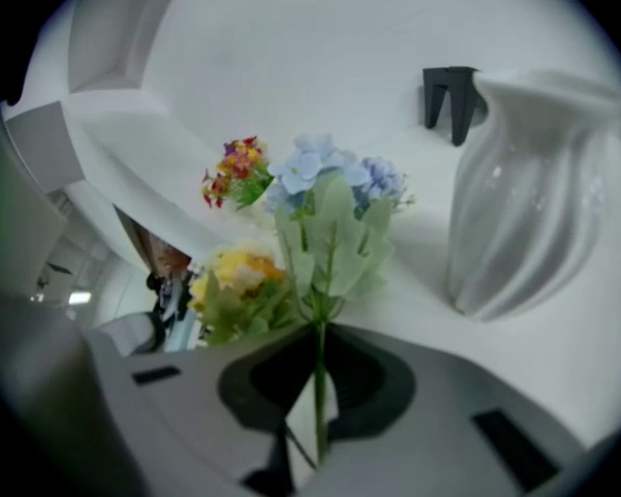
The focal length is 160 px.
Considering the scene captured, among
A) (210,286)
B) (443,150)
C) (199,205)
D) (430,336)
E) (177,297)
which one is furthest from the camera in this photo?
(177,297)

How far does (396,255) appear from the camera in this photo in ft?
0.447

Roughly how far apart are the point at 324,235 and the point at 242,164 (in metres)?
0.225

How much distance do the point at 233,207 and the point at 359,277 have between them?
0.403 meters

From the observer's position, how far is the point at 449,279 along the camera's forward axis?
81 millimetres

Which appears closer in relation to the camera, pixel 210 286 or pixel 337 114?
pixel 210 286

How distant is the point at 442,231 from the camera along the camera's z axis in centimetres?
11.6

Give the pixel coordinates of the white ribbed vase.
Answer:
(523,196)

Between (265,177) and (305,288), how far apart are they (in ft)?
0.898

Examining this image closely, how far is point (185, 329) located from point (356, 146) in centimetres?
96.9

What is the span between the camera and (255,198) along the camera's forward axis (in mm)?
308

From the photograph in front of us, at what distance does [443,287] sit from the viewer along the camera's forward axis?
9.6cm

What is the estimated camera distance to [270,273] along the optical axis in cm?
17.6

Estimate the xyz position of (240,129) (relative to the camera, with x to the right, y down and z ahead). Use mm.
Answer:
(-171, -282, 301)

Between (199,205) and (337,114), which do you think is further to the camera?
(199,205)

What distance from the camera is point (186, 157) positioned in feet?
1.001

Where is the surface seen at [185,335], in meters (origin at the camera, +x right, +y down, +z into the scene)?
(-0.593, 0.407, 0.571)

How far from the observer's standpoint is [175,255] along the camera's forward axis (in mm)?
723
